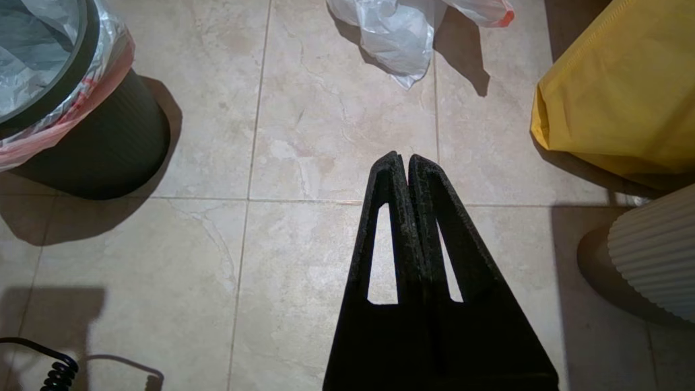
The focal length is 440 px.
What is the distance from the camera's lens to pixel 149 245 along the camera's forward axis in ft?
2.229

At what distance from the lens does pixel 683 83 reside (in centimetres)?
44.8

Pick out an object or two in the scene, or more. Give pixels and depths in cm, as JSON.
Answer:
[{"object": "yellow bag", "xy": [663, 69], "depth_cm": 45.8}]

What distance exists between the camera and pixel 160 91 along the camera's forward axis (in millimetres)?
756

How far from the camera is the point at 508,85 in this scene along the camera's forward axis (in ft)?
2.398

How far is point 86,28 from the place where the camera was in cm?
47.8

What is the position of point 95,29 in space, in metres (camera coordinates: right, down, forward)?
(-0.276, -0.182, 0.488)

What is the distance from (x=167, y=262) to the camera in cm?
67.0

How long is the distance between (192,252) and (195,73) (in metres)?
0.313

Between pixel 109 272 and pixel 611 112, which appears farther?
pixel 109 272

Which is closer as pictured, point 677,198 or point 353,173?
point 677,198

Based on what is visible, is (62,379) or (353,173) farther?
(353,173)

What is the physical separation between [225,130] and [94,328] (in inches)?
13.73

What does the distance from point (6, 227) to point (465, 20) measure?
82.9 centimetres

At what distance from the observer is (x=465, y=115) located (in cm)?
71.8

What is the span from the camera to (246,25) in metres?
0.791

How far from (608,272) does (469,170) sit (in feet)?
0.808

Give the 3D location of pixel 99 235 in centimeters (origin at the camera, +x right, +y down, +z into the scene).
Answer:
(-37.8, 6.1, 68.8)
